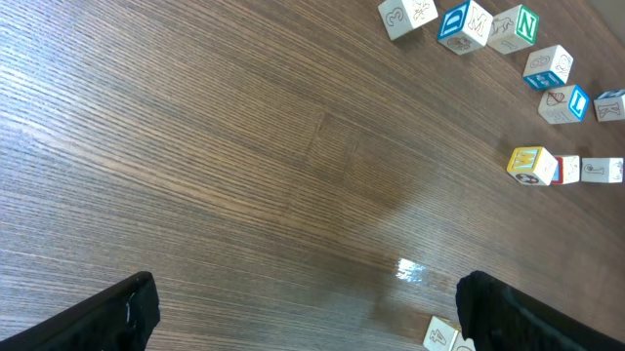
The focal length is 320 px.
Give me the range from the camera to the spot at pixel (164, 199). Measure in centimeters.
~20.5 cm
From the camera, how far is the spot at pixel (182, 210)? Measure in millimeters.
~210 mm
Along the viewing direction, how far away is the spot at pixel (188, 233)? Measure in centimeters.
~21.2 cm
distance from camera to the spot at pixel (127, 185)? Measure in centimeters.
~19.6 cm
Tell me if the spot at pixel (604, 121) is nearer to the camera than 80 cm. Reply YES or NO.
YES
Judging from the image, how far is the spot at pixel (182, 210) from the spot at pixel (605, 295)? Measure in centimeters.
~56.7 cm
